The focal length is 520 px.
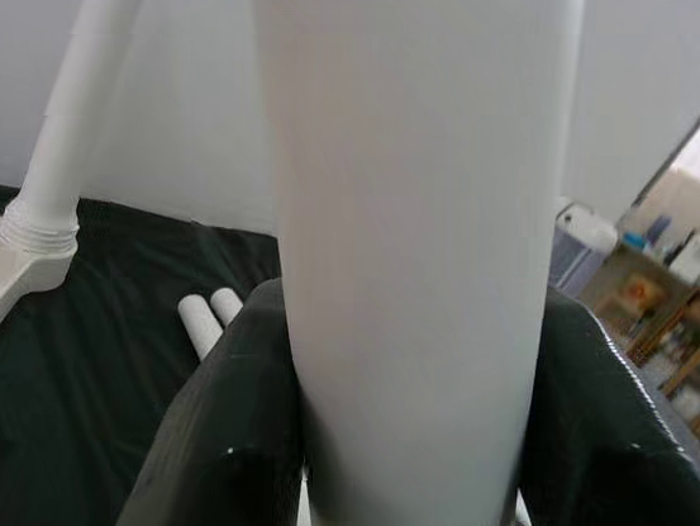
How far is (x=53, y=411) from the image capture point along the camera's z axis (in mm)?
334

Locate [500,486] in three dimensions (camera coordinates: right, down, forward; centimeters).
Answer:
(2.0, 2.9, 6.7)

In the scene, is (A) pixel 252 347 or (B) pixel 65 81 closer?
(A) pixel 252 347

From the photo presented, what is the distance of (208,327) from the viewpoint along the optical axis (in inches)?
18.21

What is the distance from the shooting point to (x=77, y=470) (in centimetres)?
30.6

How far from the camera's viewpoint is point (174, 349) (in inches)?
17.46

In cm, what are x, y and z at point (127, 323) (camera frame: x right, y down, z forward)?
(-19.1, 5.2, 44.4)

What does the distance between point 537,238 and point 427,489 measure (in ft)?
0.109

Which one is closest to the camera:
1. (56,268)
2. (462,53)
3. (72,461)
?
(462,53)

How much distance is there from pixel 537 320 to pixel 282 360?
1.25 inches

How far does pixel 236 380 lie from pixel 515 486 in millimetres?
40

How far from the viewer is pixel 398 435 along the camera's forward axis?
6.1 cm

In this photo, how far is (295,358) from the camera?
6.6cm

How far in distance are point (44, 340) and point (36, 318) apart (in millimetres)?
26

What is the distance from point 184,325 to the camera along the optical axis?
477 millimetres

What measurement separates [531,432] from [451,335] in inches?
0.82

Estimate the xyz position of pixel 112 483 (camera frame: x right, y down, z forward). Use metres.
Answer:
(-0.142, 0.131, 0.308)

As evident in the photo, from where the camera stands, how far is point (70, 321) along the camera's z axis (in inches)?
16.30

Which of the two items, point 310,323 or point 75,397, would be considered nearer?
point 310,323

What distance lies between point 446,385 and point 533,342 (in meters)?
0.013

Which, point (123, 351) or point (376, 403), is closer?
point (376, 403)

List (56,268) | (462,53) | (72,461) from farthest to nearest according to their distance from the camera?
(56,268), (72,461), (462,53)

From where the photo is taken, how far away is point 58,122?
356mm
